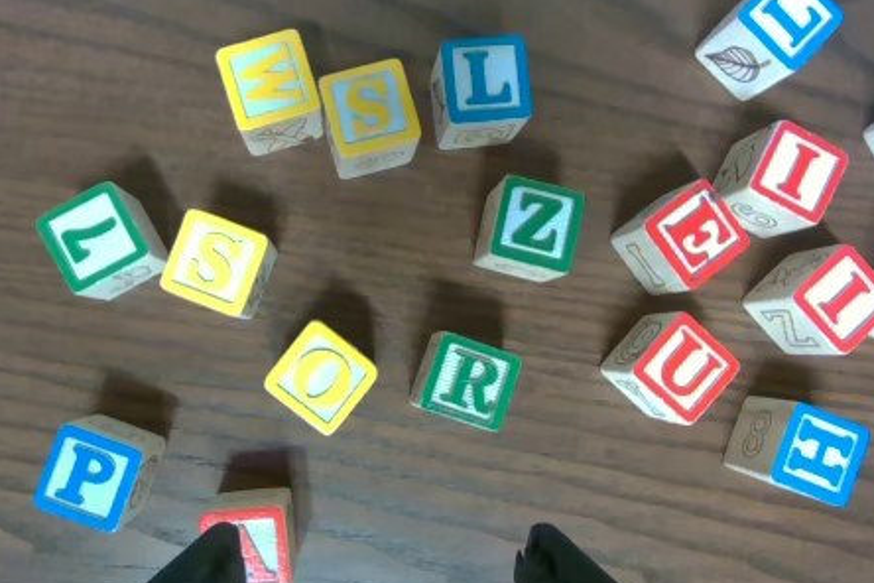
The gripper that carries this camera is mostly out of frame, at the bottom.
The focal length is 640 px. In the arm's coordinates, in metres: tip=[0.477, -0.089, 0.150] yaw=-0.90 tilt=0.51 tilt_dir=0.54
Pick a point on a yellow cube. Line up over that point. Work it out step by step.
Yellow cube: pixel (321, 377)
Going straight down, the gripper lands at: (345, 441)
Error right in the image ~ -0.009 m
Error up in the image ~ 0.025 m
Image right, in the arm's axes = (cos(yaw), sin(yaw)) = (cos(-0.90), sin(-0.90)) = (0.622, -0.783)
Image up, in the arm's axes = (-sin(yaw), cos(yaw)) = (0.783, 0.622)
Move = error right * image right + error up * image up = -0.009 * (0.622, -0.783) + 0.025 * (0.783, 0.622) = (0.014, 0.023) m
Target = tip + move = (0.477, -0.089) + (0.014, 0.023) = (0.491, -0.066) m
Distance to move = sqrt(0.014**2 + 0.023**2) = 0.027 m
Lined up before moving (within 0.02 m)? 0.027 >= 0.02, so no
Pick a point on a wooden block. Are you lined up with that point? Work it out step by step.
Wooden block: pixel (99, 233)
Going straight down, the gripper lands at: (345, 441)
Error right in the image ~ -0.086 m
Error up in the image ~ 0.073 m
Image right, in the arm's axes = (cos(yaw), sin(yaw)) = (cos(-0.90), sin(-0.90)) = (0.622, -0.783)
Image up, in the arm's axes = (-sin(yaw), cos(yaw)) = (0.783, 0.622)
Move = error right * image right + error up * image up = -0.086 * (0.622, -0.783) + 0.073 * (0.783, 0.622) = (0.004, 0.113) m
Target = tip + move = (0.477, -0.089) + (0.004, 0.113) = (0.481, 0.024) m
Distance to move = sqrt(0.004**2 + 0.113**2) = 0.113 m
Lined up (within 0.02 m)? 0.113 >= 0.02, so no
